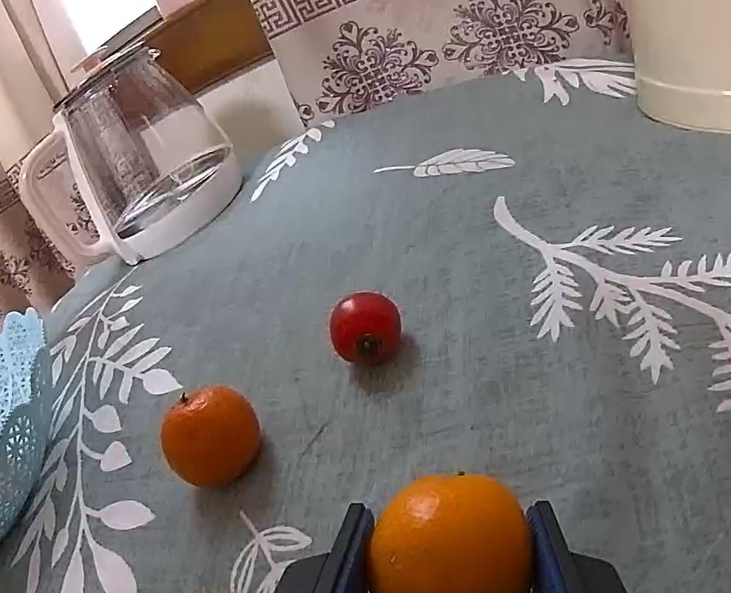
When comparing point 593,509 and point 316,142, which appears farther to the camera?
point 316,142

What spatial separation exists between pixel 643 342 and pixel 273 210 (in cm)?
30.3

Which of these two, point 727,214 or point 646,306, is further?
point 727,214

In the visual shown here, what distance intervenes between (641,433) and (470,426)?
55 millimetres

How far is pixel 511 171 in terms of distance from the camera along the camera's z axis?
0.29 meters

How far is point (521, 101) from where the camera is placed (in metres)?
0.39

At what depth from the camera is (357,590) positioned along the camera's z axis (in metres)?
0.09

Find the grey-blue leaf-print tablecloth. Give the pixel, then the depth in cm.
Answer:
(622,420), 13.6 cm

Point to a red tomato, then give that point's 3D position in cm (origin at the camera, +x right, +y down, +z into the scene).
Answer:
(365,328), at (0.0, 1.2, 19.6)

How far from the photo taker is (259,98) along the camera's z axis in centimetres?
63.1

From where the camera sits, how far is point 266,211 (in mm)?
399

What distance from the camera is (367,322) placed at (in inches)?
7.73

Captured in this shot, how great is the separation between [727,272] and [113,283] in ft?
1.57

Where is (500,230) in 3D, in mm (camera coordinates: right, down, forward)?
(64, -33, 242)

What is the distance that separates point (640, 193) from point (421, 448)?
0.17 meters

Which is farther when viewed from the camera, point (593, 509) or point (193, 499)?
point (193, 499)

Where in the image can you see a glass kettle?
(137, 161)

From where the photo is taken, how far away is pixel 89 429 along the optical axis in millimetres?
270

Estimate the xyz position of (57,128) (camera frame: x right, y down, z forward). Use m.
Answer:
(-0.290, -0.167, 0.401)

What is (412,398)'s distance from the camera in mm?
181
